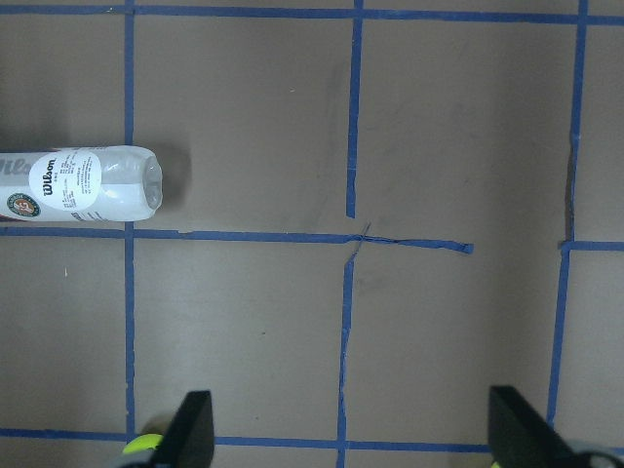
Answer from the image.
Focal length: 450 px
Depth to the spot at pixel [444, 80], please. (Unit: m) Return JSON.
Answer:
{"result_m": 0.48}
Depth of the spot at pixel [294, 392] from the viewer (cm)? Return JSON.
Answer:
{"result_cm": 51}
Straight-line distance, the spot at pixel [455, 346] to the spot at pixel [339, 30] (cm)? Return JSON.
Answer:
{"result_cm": 37}
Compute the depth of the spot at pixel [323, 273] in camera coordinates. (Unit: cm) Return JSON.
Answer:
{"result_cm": 50}
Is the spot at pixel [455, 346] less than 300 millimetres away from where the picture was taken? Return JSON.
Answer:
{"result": false}
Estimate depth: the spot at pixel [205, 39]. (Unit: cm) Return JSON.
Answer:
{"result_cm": 48}
